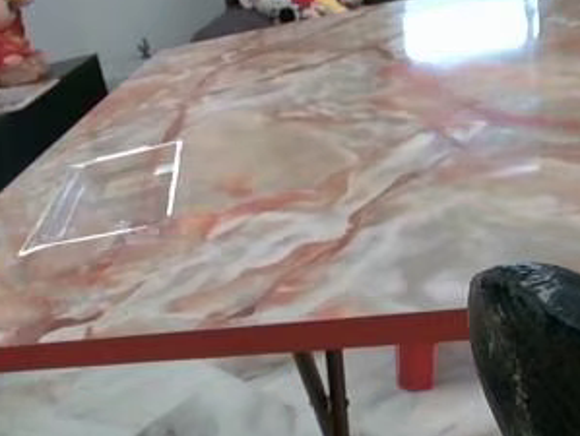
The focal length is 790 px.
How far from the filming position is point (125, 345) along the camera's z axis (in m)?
0.416

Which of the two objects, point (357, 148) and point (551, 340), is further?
point (357, 148)

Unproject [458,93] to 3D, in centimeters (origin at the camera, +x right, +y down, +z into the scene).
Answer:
(13.7, -10.3, 68.9)

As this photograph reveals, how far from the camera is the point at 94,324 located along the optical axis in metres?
0.431

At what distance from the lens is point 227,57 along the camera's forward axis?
104.5cm

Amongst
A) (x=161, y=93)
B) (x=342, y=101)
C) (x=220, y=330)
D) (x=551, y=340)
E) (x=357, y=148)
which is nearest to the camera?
(x=551, y=340)

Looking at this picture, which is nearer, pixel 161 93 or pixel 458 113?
pixel 458 113

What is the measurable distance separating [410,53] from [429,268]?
1.574ft

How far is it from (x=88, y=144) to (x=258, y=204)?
1.039ft

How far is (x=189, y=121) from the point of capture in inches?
31.16

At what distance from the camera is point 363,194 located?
0.528 m

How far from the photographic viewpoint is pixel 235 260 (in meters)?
0.473

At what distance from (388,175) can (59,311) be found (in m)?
0.240

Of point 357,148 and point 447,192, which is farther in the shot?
point 357,148

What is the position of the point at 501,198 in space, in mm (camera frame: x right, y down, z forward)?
(121, -11, 484)

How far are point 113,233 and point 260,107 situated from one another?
0.904ft

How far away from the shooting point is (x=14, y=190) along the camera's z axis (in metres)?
0.698

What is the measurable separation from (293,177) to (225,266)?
135 mm

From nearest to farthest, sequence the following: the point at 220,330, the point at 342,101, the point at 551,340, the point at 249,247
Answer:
the point at 551,340, the point at 220,330, the point at 249,247, the point at 342,101

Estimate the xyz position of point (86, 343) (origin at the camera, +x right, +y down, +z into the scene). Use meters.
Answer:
(-0.111, 0.069, 0.419)

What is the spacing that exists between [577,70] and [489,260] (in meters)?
0.330

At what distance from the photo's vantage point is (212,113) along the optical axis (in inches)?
31.38

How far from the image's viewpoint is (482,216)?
47.0 centimetres
